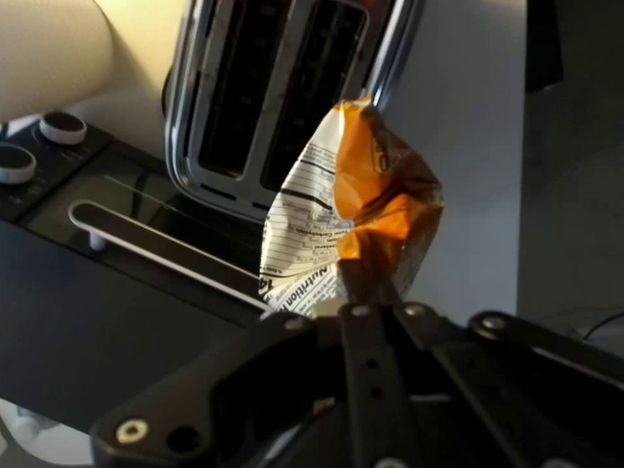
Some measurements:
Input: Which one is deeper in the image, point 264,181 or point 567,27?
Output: point 567,27
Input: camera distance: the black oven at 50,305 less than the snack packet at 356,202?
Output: no
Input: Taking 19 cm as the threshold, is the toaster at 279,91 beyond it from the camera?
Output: yes
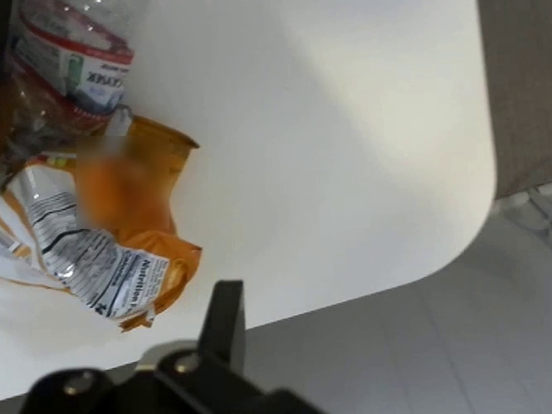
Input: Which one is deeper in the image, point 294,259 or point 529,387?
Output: point 529,387
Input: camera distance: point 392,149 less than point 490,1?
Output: yes
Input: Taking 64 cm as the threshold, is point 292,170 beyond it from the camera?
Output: no
